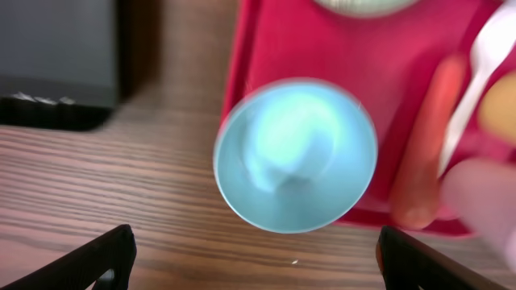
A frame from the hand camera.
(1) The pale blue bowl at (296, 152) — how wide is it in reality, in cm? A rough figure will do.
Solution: Approx. 12 cm.
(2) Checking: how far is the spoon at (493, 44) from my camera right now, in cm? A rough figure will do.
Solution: Approx. 21 cm.
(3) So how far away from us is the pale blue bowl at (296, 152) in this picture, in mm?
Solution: Approx. 236 mm.
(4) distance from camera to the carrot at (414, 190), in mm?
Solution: Approx. 225 mm.
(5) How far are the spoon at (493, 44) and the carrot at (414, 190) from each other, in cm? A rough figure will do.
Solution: Approx. 13 cm.
